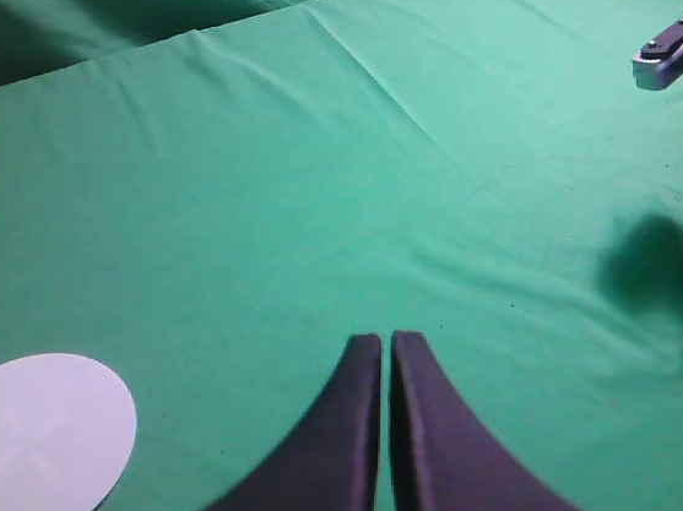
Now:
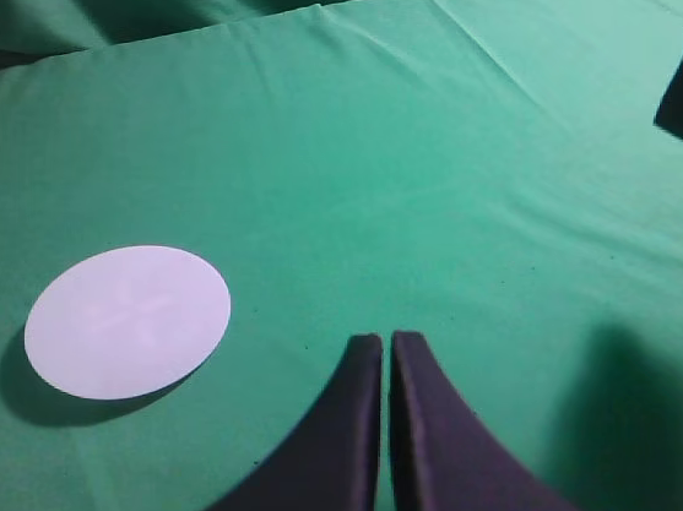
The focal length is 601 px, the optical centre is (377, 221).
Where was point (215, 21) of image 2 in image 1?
[81, 58]
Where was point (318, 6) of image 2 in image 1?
[194, 33]
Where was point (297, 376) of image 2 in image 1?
[216, 488]
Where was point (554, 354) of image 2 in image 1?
hidden
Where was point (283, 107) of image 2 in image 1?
[169, 161]
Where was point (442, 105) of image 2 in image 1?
[336, 146]
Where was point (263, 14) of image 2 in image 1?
[134, 44]
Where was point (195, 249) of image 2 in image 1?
[89, 349]
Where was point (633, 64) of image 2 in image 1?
[516, 84]
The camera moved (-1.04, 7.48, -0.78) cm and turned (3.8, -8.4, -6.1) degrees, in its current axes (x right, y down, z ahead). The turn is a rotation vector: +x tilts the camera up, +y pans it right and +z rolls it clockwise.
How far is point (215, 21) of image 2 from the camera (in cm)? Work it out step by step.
In image 1: (81, 58)
Lens distortion: small
Without the rotation = (81, 58) rotated by (-3.8, 8.4, 6.1) degrees = (203, 84)
Parallax in y = 84 - 21 = 63 px
Pixels from centre = 84 - 221 = -137 px
Depth = (focal length * move down - pixels from centre * move ahead) / parallax = (601 * 7.48 - (-137) * (-0.78)) / 63 = (4495.48 - 106.86) / 63 = 4388.62 / 63 = 69.7 cm
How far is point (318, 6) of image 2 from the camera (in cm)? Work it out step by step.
In image 1: (194, 33)
Lens distortion: small
Without the rotation = (194, 33) rotated by (-3.8, 8.4, 6.1) degrees = (307, 68)
Parallax in y = 68 - 6 = 62 px
Pixels from centre = 68 - 221 = -153 px
Depth = (focal length * move down - pixels from centre * move ahead) / parallax = (601 * 7.48 - (-153) * (-0.78)) / 62 = (4495.48 - 119.34) / 62 = 4376.14 / 62 = 70.6 cm
